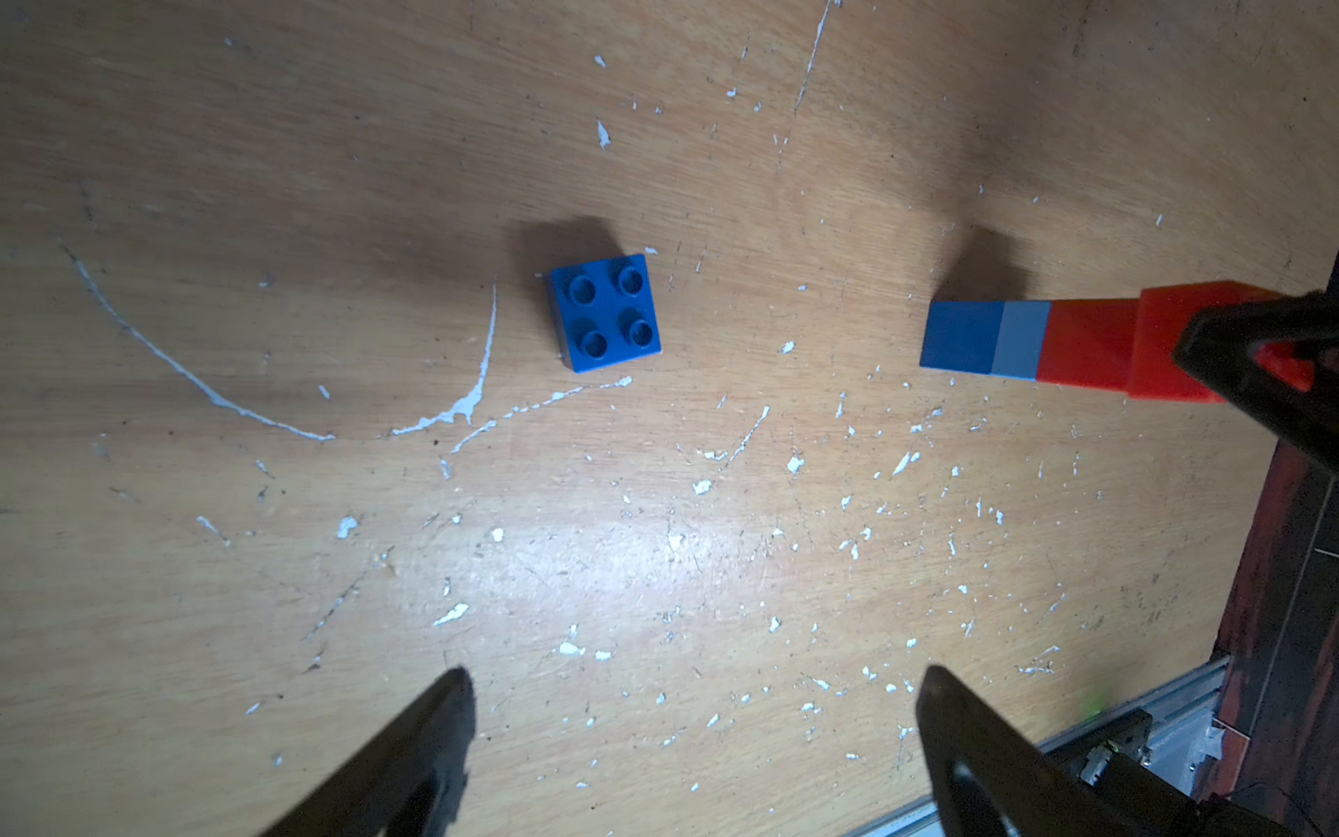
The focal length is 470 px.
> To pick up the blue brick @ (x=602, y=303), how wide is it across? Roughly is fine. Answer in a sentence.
I'd estimate 3 cm.
